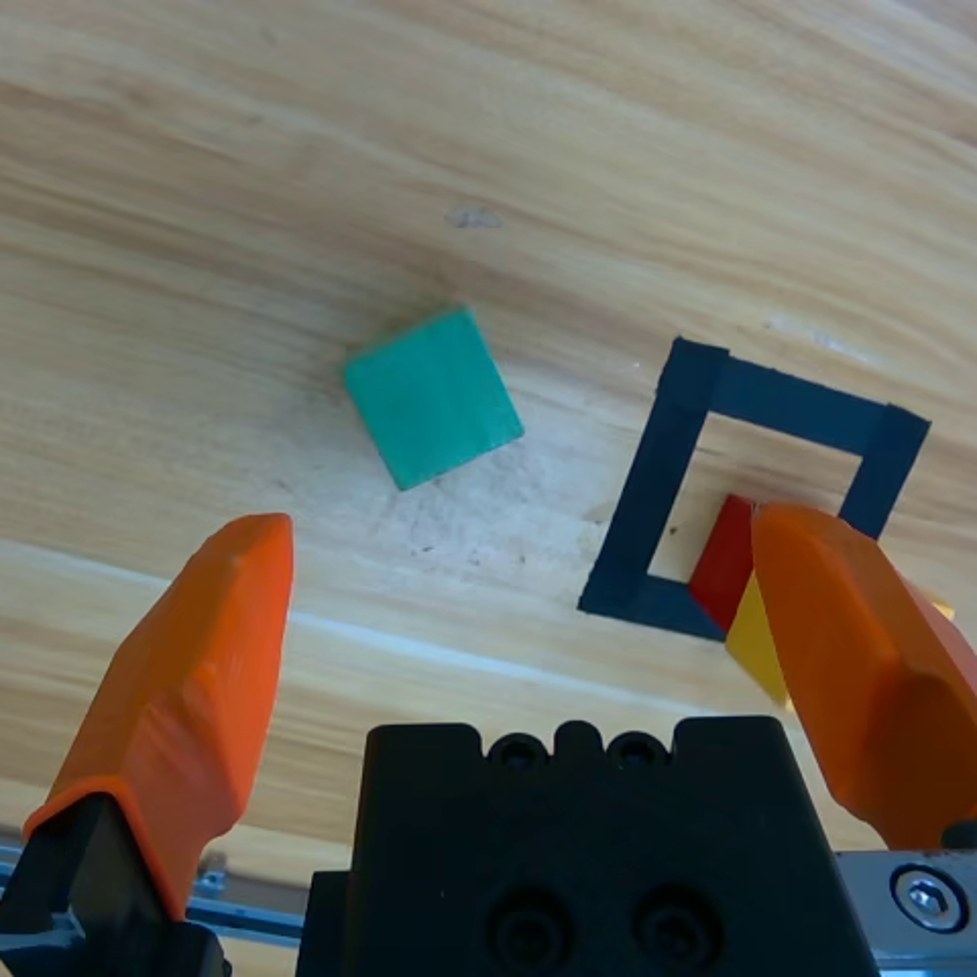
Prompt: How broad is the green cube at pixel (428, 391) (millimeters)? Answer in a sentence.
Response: I'd estimate 40 millimetres.

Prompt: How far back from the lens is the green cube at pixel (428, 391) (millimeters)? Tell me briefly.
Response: Around 225 millimetres.

